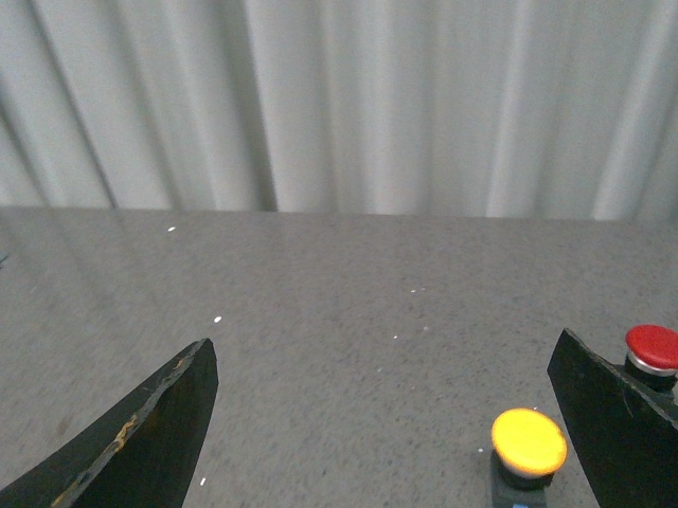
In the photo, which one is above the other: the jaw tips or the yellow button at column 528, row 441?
In the photo, the jaw tips are above the yellow button at column 528, row 441.
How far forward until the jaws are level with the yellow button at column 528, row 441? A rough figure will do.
3 in more.
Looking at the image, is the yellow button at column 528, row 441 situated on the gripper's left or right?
From what I can see, right.
